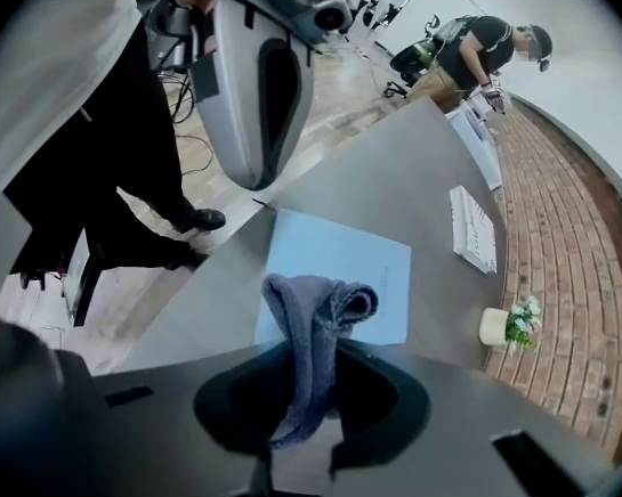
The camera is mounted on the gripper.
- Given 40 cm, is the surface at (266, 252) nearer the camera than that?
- yes
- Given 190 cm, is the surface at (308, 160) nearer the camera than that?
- yes
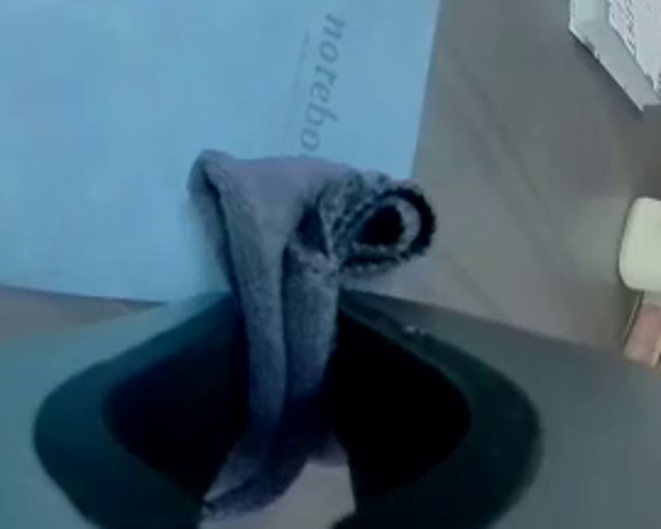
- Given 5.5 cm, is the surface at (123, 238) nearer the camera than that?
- no
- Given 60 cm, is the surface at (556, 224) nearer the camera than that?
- yes
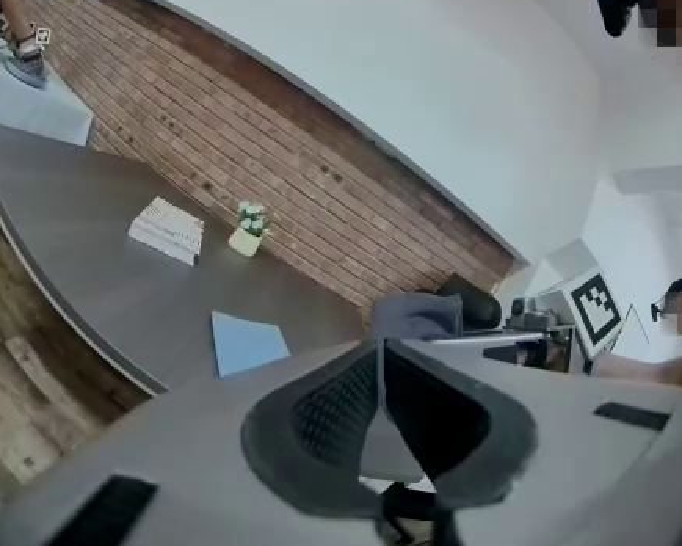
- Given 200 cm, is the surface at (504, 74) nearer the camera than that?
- yes
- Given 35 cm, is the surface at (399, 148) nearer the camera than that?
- no
